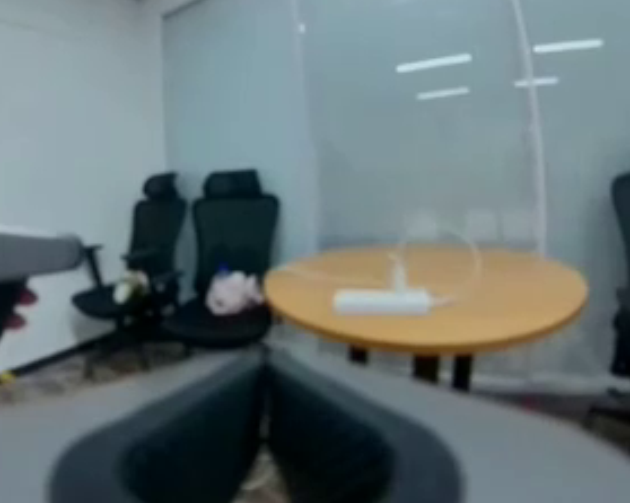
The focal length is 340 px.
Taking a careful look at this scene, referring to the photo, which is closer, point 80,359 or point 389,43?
point 389,43

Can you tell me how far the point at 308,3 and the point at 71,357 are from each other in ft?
8.423

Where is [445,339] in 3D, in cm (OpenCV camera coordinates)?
(25.3, 17.3, 65.7)

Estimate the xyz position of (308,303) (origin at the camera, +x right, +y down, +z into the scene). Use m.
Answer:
(-0.016, 0.135, 0.893)

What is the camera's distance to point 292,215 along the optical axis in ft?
6.109

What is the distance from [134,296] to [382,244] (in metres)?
1.333

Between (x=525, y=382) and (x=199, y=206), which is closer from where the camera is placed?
(x=525, y=382)

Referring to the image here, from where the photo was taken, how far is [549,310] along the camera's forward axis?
0.726 metres

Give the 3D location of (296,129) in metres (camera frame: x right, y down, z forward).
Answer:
(-0.087, -0.649, 1.734)

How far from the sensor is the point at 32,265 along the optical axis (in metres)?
0.154

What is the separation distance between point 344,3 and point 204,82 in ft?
3.303

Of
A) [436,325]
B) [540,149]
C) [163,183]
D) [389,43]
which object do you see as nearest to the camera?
[436,325]

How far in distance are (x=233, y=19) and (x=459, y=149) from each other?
1523 millimetres

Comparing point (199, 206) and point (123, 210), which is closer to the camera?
point (199, 206)

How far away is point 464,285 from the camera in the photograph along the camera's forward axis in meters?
0.956

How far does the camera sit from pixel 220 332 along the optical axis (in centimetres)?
143.2

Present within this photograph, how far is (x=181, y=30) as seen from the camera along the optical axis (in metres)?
1.899

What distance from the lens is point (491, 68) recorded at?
4.242 feet

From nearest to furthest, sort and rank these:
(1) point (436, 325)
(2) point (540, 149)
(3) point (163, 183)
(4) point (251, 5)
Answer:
1. (1) point (436, 325)
2. (2) point (540, 149)
3. (4) point (251, 5)
4. (3) point (163, 183)

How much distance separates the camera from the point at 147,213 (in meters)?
2.054

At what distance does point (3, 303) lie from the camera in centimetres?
16.2

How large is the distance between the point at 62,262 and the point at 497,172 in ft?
5.201

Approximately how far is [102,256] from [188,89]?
1266mm
